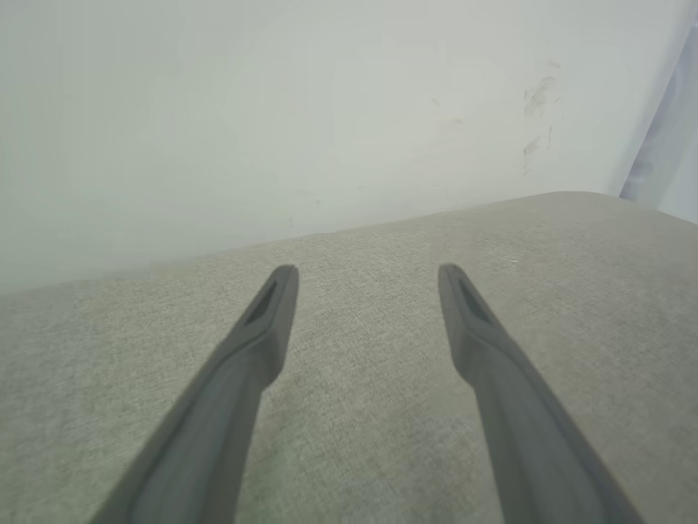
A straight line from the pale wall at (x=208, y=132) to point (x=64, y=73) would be 0.119 m long.
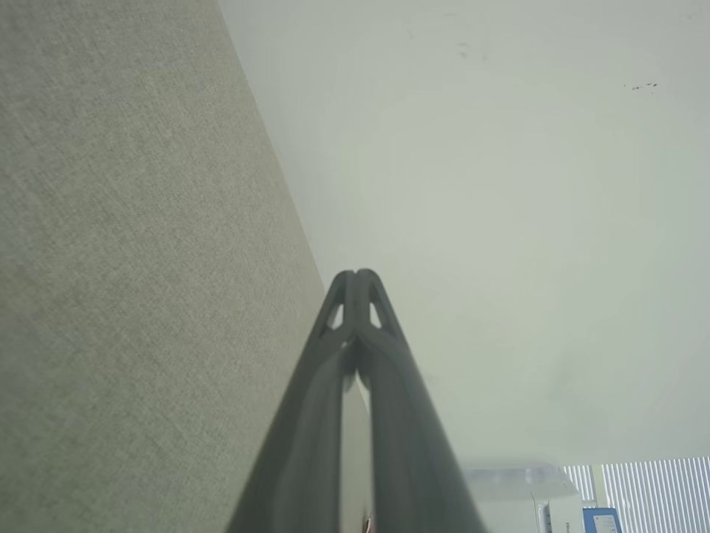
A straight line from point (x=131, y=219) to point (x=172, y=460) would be 0.128 m long.
